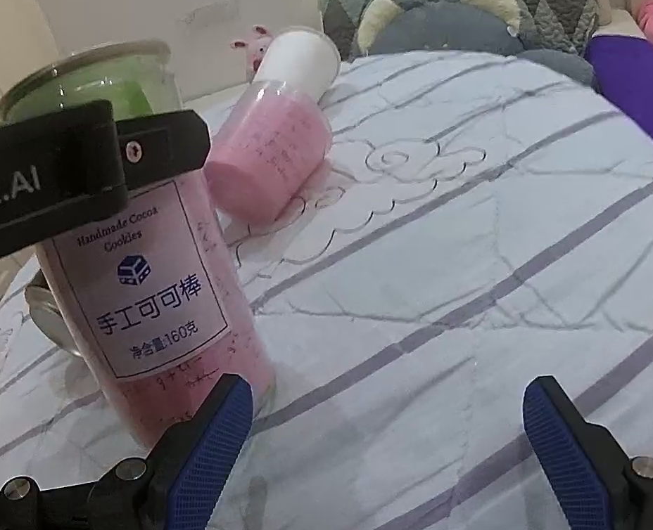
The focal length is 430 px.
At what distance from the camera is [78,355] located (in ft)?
0.761

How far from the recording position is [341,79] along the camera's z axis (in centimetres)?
39.2

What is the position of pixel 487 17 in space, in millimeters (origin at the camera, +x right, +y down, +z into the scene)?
(303, -494, 713)

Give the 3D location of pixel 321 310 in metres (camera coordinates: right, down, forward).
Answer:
(-0.002, 0.019, 0.185)

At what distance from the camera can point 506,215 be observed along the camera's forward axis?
18.4cm

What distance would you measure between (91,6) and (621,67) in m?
1.879

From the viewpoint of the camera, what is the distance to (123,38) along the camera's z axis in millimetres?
1478

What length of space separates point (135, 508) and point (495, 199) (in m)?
0.190

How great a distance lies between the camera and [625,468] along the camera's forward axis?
0.205 feet

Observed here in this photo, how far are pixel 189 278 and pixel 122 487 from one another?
0.066m

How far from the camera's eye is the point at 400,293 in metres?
0.175

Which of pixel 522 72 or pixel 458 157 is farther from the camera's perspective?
pixel 522 72

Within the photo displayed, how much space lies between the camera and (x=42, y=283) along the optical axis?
191mm

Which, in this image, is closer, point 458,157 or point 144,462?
point 144,462

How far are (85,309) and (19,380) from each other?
0.204 meters

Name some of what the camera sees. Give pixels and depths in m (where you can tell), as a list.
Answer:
- quilt (464, 281): 0.167 m
- pink-lined clear cup (271, 162)

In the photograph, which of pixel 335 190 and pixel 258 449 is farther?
pixel 335 190

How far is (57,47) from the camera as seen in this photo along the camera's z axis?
1.599 metres
